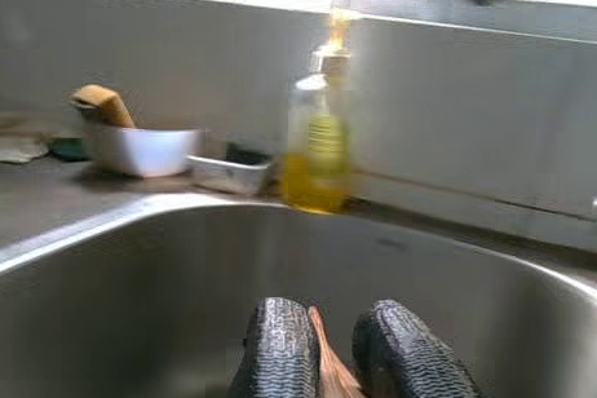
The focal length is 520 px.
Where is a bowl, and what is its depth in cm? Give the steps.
Location: (137, 153)
Edges: (85, 146), (188, 154)
Size in the image = √((188 − 85)² + (154 − 146)²) = 103 px
True size ≈ 10.7 cm
Distance = focal length × true size / size in the image = 520 × 10.7 / 103 = 54.0 cm
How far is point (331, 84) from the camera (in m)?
0.487
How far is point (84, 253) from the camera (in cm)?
38.6
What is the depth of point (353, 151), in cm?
55.0
